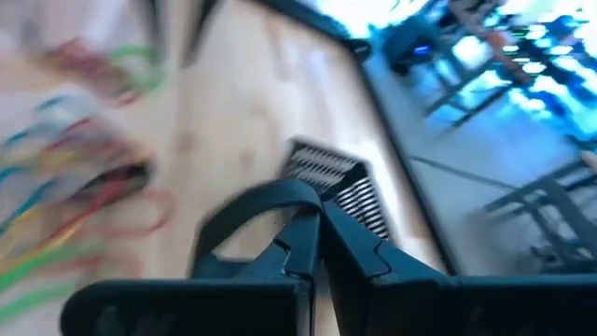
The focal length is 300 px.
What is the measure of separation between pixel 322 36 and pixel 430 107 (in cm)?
292.2

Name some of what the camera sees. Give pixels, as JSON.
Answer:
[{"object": "black band", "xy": [244, 214]}]

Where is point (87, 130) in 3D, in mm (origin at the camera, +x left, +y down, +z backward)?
(172, -30, -249)

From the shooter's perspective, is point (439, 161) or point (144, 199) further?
point (439, 161)

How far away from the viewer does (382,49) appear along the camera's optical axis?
330.4cm

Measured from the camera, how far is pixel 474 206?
254.7cm

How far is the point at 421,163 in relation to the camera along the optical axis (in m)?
2.47

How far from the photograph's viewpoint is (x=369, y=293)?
63 mm

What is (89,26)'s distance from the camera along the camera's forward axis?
1.020ft

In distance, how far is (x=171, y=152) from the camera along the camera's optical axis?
11.10 inches

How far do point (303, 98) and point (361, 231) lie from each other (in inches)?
15.71

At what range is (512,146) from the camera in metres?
3.92

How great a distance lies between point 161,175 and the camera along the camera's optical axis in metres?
0.26

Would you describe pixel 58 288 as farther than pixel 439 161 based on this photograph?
No

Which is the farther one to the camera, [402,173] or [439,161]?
[439,161]

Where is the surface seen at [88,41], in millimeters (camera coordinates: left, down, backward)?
(207, -124, -300)

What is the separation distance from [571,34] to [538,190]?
1543mm

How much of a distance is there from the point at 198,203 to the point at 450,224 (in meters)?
2.30
